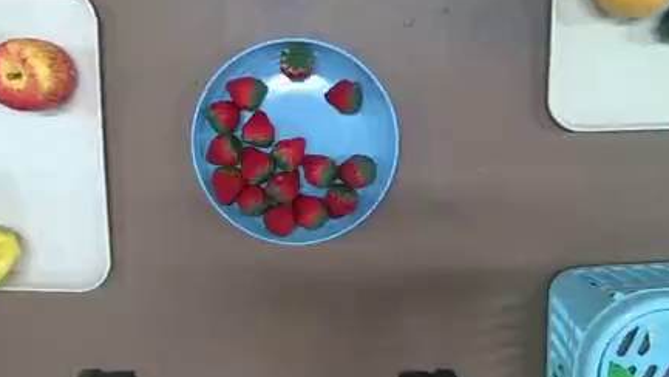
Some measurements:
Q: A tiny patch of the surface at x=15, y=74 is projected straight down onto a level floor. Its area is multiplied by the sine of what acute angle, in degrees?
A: roughly 84°
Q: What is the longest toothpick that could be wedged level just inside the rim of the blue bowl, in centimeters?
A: roughly 18.9 cm
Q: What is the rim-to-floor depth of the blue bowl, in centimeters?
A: roughly 2.0 cm
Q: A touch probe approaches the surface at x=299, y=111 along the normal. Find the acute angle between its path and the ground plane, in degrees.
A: roughly 89°
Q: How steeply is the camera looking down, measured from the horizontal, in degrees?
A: roughly 79°
